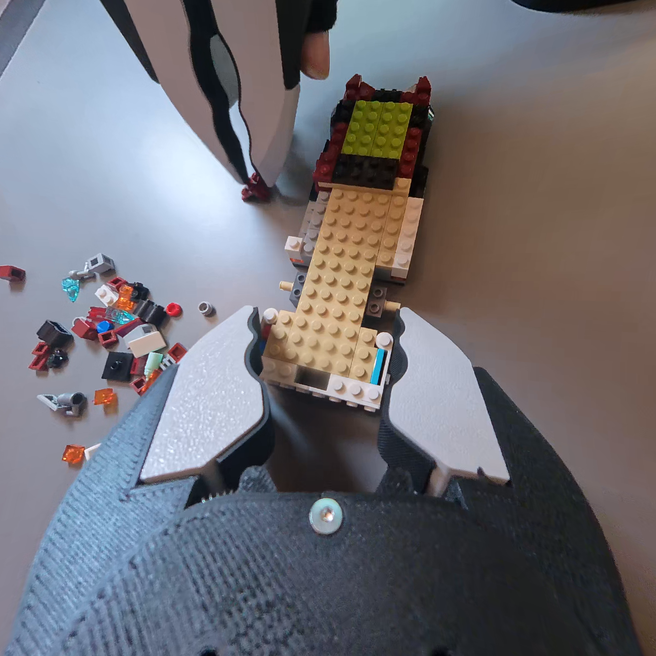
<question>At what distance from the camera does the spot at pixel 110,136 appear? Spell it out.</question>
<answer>twenty-one centimetres</answer>
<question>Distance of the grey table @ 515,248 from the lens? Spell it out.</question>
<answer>fifteen centimetres</answer>
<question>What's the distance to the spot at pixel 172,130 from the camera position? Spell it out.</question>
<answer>twenty centimetres</answer>
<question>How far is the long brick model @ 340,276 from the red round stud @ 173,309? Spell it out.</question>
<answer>eleven centimetres</answer>
